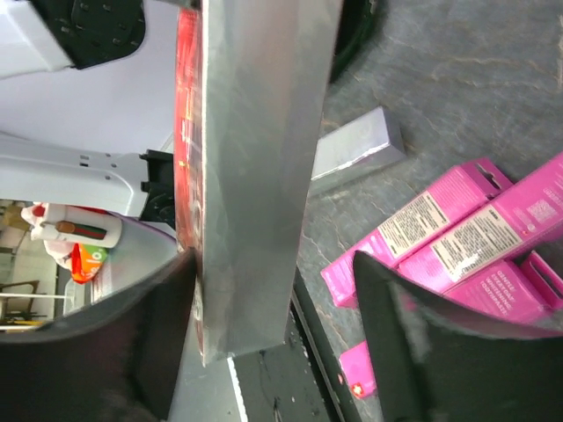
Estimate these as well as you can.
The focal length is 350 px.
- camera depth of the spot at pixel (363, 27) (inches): 15.7
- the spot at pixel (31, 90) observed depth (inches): 23.0
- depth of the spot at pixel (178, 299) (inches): 4.8
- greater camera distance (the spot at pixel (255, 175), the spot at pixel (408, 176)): spot at pixel (408, 176)
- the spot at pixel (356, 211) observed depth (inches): 14.6
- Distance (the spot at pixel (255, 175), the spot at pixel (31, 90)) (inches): 26.0
